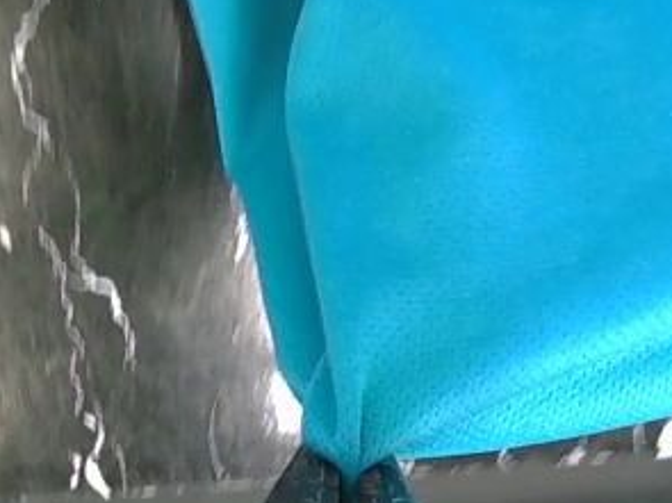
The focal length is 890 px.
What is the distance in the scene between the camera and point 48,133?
0.771ft

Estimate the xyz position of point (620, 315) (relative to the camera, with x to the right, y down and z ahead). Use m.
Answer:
(0.047, 0.011, 0.144)

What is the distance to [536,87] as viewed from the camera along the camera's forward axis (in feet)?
0.58

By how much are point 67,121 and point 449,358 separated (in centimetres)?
13.9

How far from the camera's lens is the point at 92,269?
0.25 m

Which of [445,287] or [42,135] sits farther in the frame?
[42,135]

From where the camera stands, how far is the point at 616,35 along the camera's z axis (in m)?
0.19

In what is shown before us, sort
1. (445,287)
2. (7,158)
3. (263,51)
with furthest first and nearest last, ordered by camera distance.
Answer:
(7,158)
(263,51)
(445,287)

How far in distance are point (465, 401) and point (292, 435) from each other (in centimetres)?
14.4

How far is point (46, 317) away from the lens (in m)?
0.25

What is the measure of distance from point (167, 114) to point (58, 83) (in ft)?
0.09

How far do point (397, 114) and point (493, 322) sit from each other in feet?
0.15

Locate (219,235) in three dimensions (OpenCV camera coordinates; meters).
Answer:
(-0.032, -0.004, 0.251)

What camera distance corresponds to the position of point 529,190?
16.0 centimetres

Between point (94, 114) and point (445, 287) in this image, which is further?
point (94, 114)

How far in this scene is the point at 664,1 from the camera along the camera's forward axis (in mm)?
195

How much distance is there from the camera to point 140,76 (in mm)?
236

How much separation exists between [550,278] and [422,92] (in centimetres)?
4.6

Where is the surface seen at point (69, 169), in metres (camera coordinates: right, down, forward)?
(-0.070, -0.021, 0.239)

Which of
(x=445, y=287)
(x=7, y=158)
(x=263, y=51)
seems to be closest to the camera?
(x=445, y=287)

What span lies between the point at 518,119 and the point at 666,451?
182 mm

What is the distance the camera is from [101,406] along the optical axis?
0.26 metres

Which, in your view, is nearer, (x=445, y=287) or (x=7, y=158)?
(x=445, y=287)
